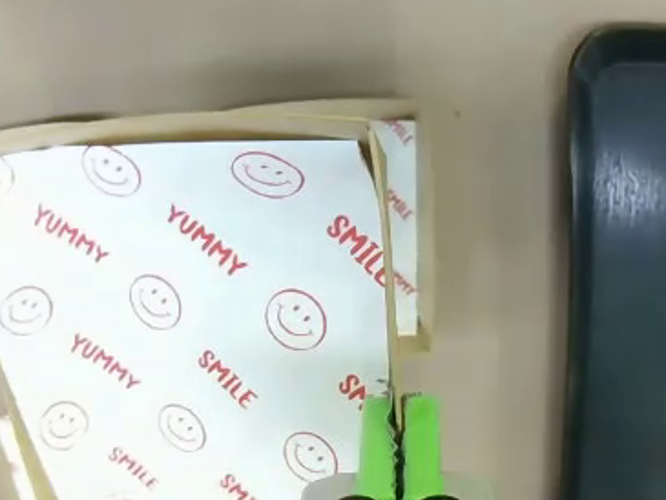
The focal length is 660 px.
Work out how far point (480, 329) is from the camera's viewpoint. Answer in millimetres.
396 millimetres
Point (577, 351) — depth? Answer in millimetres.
375 millimetres
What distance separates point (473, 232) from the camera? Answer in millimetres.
385 millimetres
